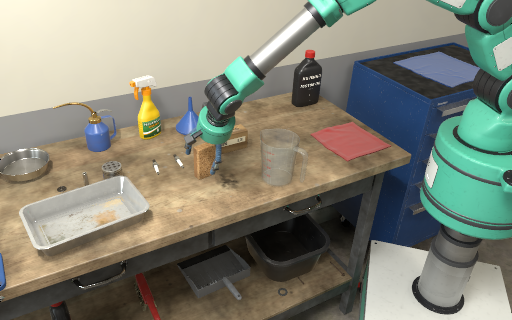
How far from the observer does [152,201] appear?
1.314m

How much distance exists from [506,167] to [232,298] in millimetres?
1107

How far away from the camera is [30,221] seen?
119.6 centimetres

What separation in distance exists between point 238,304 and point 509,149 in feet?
3.663

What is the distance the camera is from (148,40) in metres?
1.574

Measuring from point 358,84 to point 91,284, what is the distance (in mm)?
1460

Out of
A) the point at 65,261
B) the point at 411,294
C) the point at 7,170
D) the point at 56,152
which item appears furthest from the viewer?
the point at 411,294

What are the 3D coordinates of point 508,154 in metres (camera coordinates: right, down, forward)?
(0.742, -0.016, 1.331)

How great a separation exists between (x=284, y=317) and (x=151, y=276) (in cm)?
57.8

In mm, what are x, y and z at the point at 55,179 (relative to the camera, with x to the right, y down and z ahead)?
(-613, 60, 1384)

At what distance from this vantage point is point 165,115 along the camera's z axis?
5.759 ft

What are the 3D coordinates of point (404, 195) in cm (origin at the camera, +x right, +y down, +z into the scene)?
(66.1, 15.8, 201.6)

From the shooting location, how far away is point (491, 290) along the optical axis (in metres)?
1.814

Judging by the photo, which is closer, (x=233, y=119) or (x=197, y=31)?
(x=233, y=119)

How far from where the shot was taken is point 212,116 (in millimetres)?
1189

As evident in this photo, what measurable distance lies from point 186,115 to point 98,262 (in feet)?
2.227

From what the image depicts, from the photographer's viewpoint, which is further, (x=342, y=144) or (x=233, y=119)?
(x=342, y=144)

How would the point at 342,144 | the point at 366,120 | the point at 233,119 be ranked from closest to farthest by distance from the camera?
the point at 233,119 < the point at 342,144 < the point at 366,120

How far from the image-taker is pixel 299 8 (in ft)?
5.975

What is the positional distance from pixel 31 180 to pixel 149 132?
0.406 m

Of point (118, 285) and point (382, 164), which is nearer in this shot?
point (382, 164)

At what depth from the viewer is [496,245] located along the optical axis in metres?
2.506

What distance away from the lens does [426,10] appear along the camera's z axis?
7.199 feet
